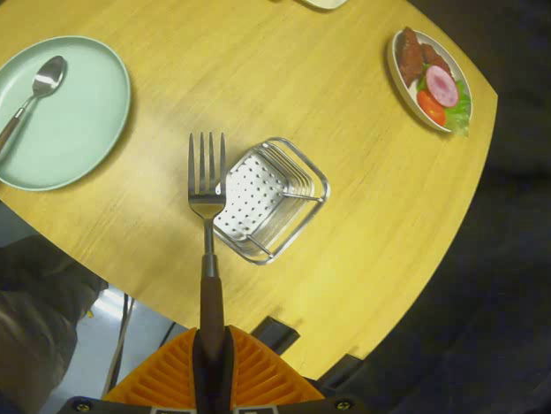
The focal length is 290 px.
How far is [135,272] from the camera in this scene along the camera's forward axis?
0.941 feet

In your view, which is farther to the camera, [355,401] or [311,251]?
[311,251]

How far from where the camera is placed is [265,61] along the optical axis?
1.068 ft

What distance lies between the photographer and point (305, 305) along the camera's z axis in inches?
13.86

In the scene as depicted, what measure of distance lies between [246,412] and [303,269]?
291 millimetres

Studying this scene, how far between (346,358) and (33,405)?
0.440 m

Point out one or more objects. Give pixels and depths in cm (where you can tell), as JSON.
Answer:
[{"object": "fork", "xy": [207, 187]}, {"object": "food plate", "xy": [433, 80], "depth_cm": 38.6}, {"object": "pale green plate", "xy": [84, 126], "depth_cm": 25.9}, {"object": "wire cutlery holder", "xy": [273, 197]}, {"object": "spoon", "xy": [22, 107], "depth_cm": 22.4}]

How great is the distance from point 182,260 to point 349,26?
462 mm

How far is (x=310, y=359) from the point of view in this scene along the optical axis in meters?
0.364

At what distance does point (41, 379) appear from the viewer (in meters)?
0.203

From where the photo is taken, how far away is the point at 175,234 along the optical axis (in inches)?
11.79

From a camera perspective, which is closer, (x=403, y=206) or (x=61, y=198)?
(x=61, y=198)

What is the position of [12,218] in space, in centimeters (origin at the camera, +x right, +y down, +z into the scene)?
(-100.9, 4.0, 78.5)

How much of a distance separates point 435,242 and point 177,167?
0.408m

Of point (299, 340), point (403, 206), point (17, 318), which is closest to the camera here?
point (17, 318)

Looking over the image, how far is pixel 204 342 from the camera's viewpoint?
0.114 meters

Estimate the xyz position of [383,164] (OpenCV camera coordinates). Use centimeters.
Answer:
(15.2, -6.7, 37.9)

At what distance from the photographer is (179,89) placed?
0.295 metres
